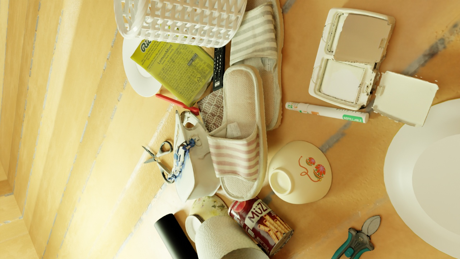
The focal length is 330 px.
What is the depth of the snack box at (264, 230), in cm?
66.8
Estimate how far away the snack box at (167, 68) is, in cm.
72.4
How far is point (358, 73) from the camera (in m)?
0.41
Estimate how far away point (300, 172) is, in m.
0.56
